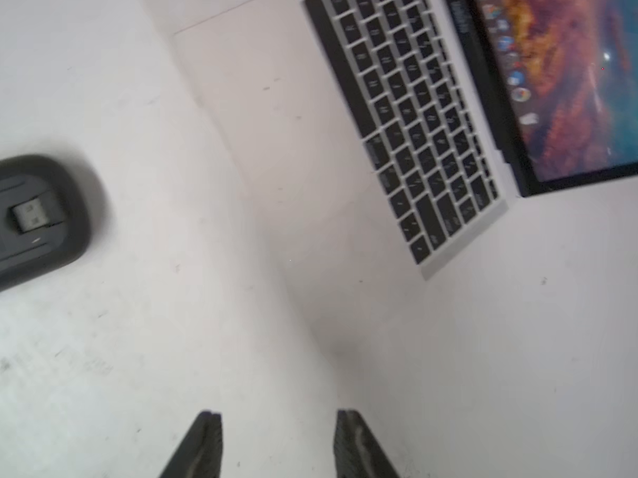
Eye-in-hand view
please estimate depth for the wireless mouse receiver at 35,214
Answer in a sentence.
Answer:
The wireless mouse receiver at 35,214 sits 15.5cm from the camera.
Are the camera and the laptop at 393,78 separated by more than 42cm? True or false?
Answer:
false
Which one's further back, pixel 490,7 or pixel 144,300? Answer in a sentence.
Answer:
For pixel 490,7 versus pixel 144,300, the deeper object is pixel 490,7.
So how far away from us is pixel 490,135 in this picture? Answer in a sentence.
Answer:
The camera is separated from pixel 490,135 by 31.5cm.
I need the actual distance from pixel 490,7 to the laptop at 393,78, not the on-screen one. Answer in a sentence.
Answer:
From pixel 490,7 to the laptop at 393,78 it is 8.5cm.
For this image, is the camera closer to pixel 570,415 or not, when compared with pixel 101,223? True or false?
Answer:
false
